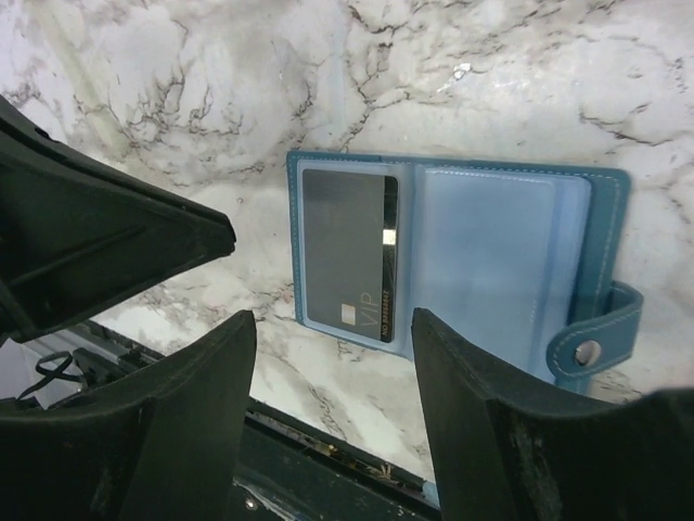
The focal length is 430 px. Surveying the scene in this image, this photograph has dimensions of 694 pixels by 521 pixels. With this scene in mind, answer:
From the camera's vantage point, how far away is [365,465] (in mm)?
283

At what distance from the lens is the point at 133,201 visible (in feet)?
0.530

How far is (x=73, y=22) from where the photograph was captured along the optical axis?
319 mm

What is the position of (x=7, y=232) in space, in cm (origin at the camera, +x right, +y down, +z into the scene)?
(-12.2, -1.1, 15.0)

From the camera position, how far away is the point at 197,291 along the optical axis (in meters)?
0.323

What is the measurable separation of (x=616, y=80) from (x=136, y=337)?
414 millimetres

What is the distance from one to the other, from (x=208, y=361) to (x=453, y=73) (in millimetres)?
147

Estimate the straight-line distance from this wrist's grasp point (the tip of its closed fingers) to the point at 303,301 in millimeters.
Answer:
101

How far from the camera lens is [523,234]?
16.6 centimetres

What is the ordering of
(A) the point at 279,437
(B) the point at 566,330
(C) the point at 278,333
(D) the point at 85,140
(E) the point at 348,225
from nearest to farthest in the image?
1. (B) the point at 566,330
2. (E) the point at 348,225
3. (C) the point at 278,333
4. (A) the point at 279,437
5. (D) the point at 85,140

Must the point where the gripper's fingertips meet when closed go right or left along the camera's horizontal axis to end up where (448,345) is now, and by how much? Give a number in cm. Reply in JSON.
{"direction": "right", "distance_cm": 3.0}

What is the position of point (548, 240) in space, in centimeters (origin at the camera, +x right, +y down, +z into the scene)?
(7.6, -0.9, 16.2)

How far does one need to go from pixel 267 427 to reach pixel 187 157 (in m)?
0.212

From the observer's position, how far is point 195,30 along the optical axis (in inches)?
9.85

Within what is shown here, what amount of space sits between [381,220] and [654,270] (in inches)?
4.32

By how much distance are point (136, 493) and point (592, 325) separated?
131 millimetres

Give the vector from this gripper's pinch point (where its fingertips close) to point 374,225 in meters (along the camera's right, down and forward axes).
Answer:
(0.018, -0.038, 0.055)

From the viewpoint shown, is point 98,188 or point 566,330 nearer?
point 566,330

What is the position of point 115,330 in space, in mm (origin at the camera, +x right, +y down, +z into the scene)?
(-235, 68, 423)

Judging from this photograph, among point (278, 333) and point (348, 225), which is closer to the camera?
point (348, 225)

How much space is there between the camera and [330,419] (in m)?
0.277

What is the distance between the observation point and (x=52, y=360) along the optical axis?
514mm

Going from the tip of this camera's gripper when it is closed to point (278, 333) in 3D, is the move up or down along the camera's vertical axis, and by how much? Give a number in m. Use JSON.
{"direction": "down", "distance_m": 0.027}

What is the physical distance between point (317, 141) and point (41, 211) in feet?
0.413

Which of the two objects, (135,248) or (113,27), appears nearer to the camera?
(135,248)

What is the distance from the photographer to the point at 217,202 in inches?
11.06

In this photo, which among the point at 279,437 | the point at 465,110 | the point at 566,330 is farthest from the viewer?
the point at 279,437
